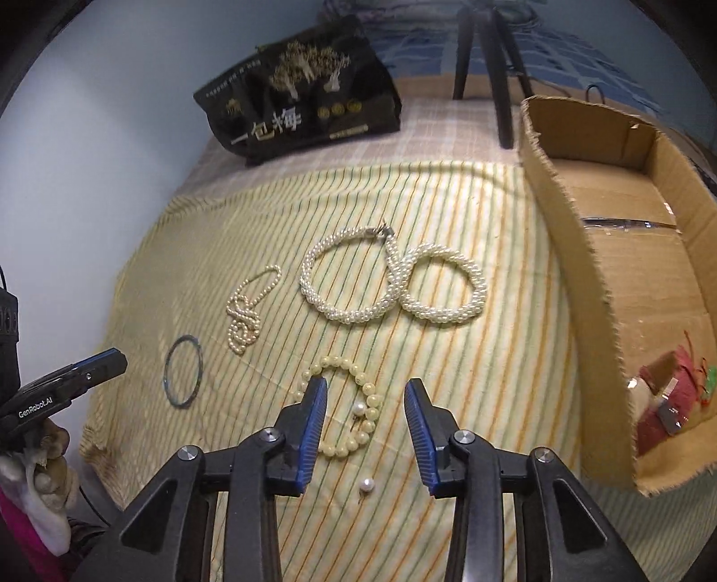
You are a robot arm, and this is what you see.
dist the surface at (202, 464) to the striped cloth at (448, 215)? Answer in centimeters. approximately 20.6 cm
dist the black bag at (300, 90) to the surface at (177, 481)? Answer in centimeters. approximately 34.2 cm
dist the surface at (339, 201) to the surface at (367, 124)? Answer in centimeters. approximately 11.9 cm
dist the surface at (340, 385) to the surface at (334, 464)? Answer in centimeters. approximately 5.1 cm
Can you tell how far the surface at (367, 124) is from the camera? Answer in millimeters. approximately 258 mm
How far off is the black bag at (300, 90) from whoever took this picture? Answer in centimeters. approximately 22.9 cm
